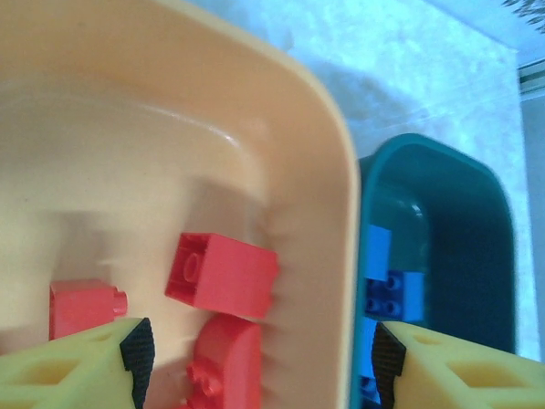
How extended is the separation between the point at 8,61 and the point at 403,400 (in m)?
0.163

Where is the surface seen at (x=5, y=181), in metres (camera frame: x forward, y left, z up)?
(0.134, 0.103, 0.009)

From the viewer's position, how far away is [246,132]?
0.179m

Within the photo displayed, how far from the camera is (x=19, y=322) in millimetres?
135

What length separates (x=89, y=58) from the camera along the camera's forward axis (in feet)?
0.442

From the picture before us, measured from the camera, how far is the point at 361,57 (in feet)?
0.898

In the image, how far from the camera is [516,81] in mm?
448

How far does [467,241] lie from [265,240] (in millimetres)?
172

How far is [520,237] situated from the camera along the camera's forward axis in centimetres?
42.5

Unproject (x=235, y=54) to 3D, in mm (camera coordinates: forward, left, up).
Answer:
(134, 14, 56)

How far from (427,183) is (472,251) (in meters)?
0.068

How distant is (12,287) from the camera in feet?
0.439

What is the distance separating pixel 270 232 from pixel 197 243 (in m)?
0.046

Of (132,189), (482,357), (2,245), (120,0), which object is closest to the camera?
(482,357)

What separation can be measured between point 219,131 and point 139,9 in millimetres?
77

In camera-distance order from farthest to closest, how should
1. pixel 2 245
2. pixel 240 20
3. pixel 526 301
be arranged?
pixel 526 301
pixel 240 20
pixel 2 245

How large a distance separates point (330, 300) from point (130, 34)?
0.131 meters

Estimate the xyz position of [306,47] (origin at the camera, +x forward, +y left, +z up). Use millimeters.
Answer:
(241, -23, 105)

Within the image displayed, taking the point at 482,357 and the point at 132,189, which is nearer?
the point at 482,357

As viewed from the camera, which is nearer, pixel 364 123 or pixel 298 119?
pixel 298 119

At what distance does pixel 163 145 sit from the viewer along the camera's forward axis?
0.172 metres

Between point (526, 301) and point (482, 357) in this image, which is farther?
point (526, 301)

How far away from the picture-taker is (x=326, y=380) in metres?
0.153
